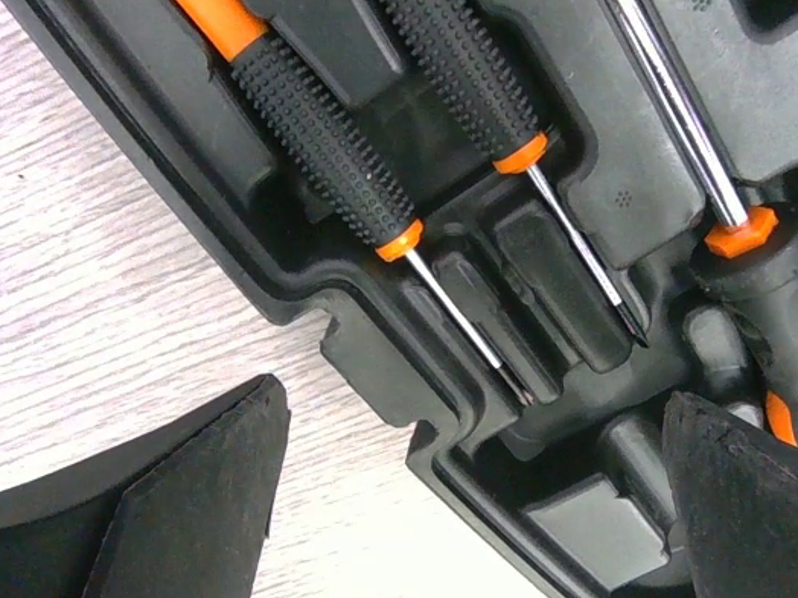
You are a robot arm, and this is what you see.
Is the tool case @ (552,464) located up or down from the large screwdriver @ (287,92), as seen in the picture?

Down.

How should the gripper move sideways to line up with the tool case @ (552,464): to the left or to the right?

Right.

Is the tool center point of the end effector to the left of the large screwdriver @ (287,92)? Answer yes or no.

No.

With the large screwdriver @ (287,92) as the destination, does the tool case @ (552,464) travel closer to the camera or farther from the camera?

Closer.

